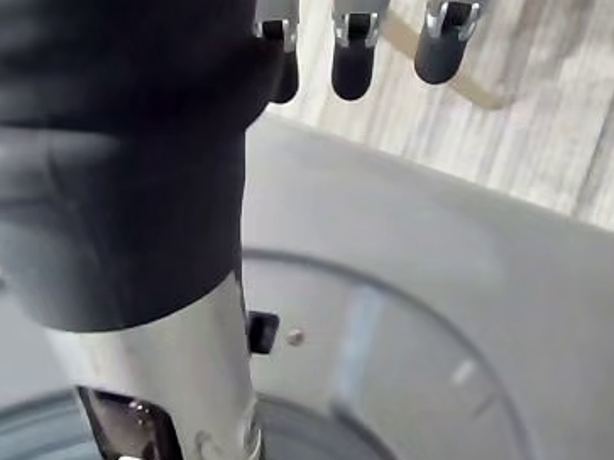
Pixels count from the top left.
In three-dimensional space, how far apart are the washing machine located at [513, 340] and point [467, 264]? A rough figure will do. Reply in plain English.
~6 cm
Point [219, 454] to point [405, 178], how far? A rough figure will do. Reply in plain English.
Estimated: 17 cm.
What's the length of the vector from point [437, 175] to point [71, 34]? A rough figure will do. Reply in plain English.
I get 21 cm.
